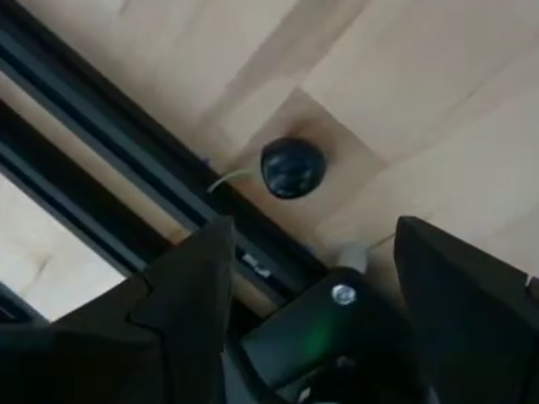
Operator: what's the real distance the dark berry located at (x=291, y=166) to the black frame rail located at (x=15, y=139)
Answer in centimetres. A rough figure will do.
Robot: 12 centimetres.
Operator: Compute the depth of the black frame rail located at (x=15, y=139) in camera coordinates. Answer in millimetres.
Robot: 190 millimetres.
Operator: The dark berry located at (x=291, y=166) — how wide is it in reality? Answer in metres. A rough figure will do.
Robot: 0.02 metres.
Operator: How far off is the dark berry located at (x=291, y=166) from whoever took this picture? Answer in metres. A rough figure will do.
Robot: 0.16 metres.
